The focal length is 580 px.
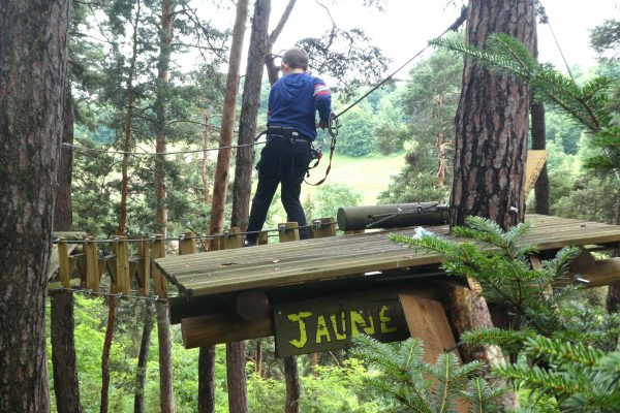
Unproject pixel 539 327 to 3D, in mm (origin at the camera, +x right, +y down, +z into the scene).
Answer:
(484, 256, 1212)

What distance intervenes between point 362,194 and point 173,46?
30.4m

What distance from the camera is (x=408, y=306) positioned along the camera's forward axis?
9.12ft

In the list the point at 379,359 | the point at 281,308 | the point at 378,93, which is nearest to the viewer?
the point at 379,359

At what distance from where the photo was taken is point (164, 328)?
11.6 meters

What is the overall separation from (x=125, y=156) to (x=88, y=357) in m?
4.42

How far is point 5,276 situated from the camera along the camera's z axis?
285cm

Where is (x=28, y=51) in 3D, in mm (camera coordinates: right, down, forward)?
(-1405, -776, 2873)

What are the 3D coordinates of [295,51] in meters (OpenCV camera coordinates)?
(-0.12, -1.29, 4.79)

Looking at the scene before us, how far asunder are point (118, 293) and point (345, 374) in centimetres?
949

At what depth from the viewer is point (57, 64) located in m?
2.99

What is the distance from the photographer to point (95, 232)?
1183 centimetres

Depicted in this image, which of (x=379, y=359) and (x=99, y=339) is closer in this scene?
(x=379, y=359)

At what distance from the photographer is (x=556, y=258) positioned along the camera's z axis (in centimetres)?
133

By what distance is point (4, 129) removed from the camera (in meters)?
2.84

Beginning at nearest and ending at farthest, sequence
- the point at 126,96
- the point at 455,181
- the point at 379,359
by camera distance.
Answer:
1. the point at 379,359
2. the point at 455,181
3. the point at 126,96

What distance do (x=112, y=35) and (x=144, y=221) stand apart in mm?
3985

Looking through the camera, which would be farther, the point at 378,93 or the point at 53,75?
the point at 378,93

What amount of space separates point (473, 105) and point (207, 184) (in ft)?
48.9

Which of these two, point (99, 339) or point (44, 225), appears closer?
point (44, 225)

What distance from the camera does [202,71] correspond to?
13289 millimetres

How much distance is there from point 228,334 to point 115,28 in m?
9.19

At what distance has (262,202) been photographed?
16.7 feet
